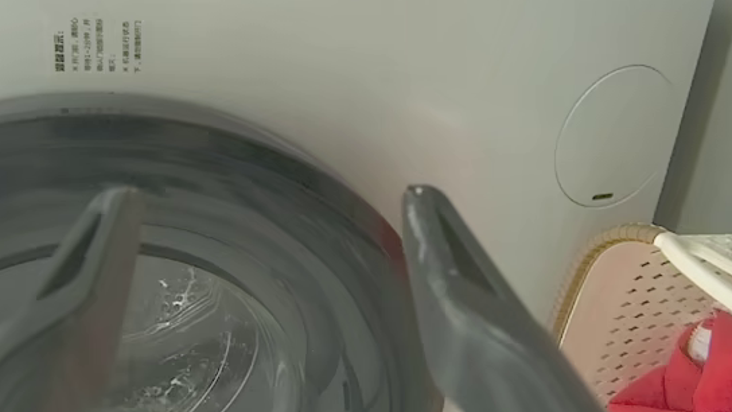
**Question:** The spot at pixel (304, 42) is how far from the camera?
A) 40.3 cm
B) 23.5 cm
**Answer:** A)

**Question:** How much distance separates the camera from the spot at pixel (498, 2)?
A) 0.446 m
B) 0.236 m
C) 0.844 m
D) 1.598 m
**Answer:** A)

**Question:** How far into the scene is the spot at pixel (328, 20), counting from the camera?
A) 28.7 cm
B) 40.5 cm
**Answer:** B)

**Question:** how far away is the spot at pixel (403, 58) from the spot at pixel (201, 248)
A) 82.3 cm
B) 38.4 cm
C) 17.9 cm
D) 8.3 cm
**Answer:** C)

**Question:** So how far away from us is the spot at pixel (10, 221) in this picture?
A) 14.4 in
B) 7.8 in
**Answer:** A)

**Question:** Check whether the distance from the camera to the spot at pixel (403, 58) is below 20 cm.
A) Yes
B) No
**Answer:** B)

